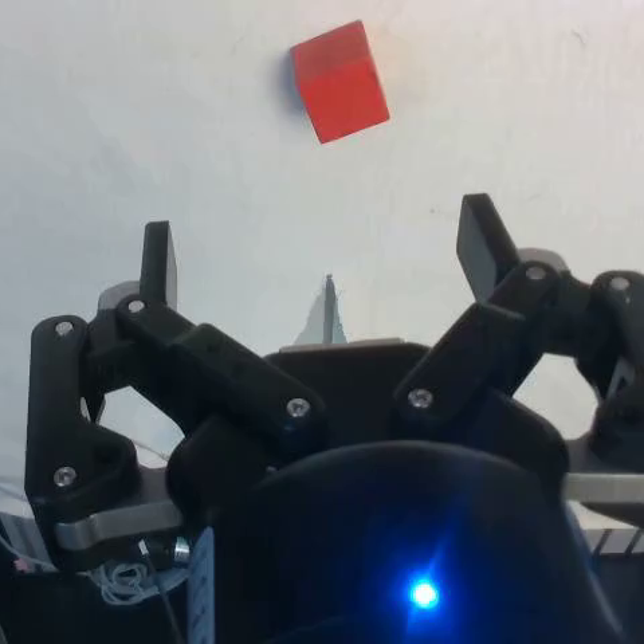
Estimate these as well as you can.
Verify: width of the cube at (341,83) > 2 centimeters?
yes

